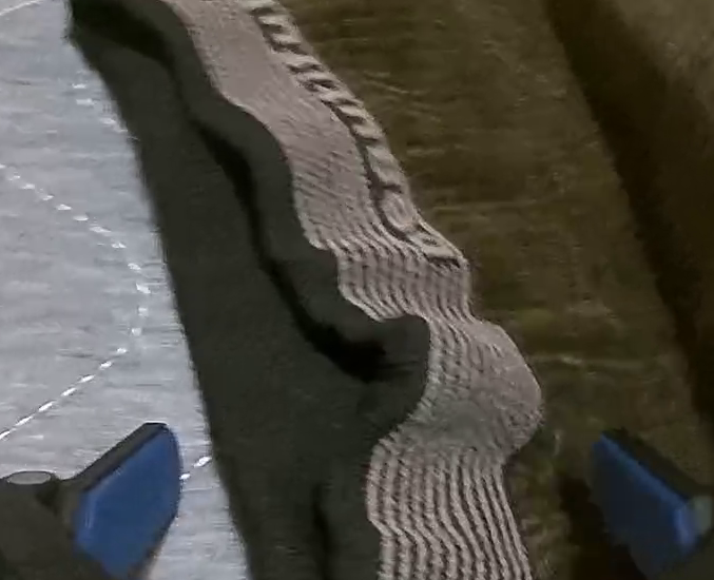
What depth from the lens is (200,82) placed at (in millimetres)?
185

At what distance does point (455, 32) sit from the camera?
240mm

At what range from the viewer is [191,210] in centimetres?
18.3

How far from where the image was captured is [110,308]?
0.171m

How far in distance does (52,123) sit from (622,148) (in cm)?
16.4

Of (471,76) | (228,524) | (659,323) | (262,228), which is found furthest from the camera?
(471,76)

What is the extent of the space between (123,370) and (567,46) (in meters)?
0.176

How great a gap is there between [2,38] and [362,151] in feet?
0.378

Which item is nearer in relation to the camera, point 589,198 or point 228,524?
point 228,524

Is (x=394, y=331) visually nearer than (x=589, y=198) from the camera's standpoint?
Yes

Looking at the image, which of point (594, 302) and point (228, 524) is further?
point (594, 302)

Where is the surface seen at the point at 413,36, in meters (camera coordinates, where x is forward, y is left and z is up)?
(0.229, -0.017, 0.077)

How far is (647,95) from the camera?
211 mm

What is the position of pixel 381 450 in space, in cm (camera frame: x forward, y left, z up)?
(14.3, -0.4, -3.0)

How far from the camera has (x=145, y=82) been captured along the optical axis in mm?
201

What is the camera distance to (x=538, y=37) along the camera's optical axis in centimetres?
25.4

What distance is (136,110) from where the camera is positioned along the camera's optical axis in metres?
0.201

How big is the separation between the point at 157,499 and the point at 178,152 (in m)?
0.094

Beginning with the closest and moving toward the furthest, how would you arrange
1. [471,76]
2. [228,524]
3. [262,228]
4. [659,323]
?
[228,524], [262,228], [659,323], [471,76]

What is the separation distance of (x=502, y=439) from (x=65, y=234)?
11.0 centimetres

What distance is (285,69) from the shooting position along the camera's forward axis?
0.193 metres

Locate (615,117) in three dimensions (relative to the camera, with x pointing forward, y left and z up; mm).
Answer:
(226, -79, 52)

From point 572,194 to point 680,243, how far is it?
3.5cm
